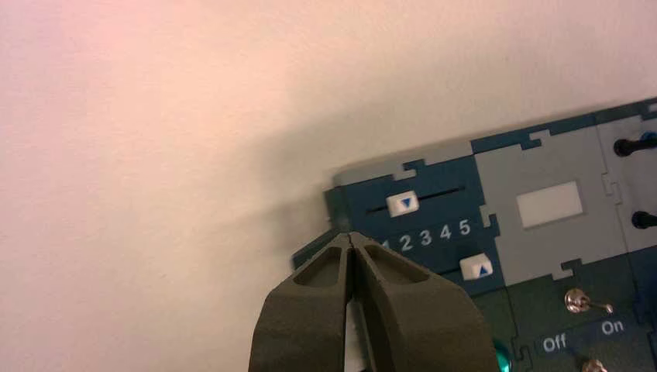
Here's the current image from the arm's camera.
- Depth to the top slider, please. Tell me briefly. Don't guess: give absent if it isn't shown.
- Its depth is about 22.9 cm.
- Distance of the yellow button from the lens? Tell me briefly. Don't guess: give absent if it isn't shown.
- absent
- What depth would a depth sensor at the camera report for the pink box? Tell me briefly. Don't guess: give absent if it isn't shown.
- absent
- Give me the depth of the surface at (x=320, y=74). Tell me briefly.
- 32.5 cm from the camera.
